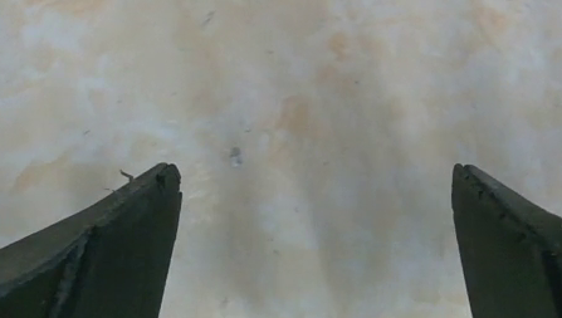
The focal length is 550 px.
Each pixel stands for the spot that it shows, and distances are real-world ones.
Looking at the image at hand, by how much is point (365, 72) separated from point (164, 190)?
0.180 metres

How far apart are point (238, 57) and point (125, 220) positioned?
0.156 metres

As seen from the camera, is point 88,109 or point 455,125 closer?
point 88,109

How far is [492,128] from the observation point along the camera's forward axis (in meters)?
0.336

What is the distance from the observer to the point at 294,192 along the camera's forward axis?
26.0cm

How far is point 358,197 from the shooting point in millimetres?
278

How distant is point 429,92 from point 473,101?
38 millimetres

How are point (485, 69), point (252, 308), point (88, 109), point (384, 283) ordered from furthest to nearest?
point (485, 69) > point (384, 283) > point (252, 308) > point (88, 109)

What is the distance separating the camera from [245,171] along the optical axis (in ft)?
0.817

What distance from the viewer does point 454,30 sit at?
33.0 cm

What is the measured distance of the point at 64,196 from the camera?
0.693 feet

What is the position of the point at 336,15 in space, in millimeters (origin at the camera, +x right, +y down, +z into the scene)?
(30, -77, 286)

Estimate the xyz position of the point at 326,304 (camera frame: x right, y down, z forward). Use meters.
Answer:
(0.022, 0.068, 0.262)

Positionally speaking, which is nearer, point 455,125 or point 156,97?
point 156,97

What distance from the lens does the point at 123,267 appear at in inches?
4.40

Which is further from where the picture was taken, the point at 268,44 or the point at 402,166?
the point at 402,166

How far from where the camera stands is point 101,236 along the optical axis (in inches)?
3.93

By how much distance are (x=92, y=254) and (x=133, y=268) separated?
2.3 cm

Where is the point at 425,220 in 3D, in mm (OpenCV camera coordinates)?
(80, 34, 299)

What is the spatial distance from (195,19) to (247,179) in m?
0.076

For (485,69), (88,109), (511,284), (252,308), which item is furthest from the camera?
(485,69)

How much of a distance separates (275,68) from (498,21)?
0.182 meters

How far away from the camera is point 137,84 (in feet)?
0.752
